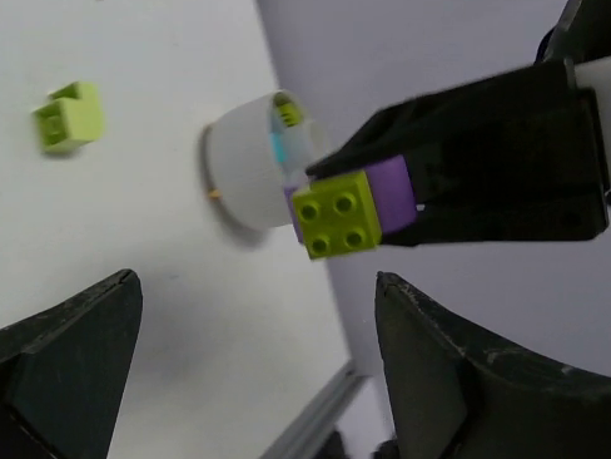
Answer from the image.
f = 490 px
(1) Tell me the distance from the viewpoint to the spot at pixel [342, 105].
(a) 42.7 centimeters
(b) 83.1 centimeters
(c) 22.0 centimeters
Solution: (b) 83.1 centimeters
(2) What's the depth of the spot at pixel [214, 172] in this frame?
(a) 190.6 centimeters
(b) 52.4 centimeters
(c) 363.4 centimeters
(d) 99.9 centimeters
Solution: (b) 52.4 centimeters
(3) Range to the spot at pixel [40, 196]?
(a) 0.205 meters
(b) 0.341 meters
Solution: (b) 0.341 meters
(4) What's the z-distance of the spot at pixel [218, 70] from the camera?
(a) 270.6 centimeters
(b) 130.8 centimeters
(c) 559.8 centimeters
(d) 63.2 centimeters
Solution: (d) 63.2 centimeters
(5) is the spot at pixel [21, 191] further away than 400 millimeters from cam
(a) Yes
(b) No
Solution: (b) No
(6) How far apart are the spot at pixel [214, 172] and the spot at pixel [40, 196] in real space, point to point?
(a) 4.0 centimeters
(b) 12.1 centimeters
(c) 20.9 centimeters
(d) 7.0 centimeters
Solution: (c) 20.9 centimeters
